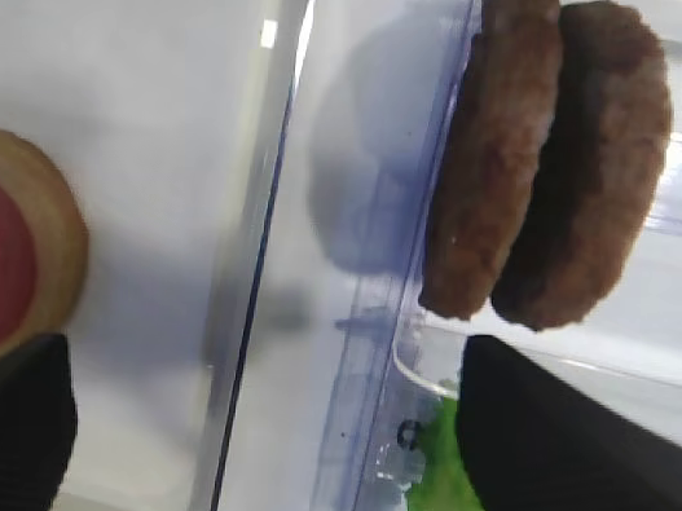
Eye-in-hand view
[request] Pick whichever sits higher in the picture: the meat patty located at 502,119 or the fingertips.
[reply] the meat patty located at 502,119
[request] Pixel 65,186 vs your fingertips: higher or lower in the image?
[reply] higher
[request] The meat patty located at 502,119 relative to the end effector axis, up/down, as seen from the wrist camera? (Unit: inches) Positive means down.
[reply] -1.6
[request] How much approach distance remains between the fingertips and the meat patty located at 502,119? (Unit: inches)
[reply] 1.4
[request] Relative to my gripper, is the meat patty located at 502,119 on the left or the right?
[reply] right
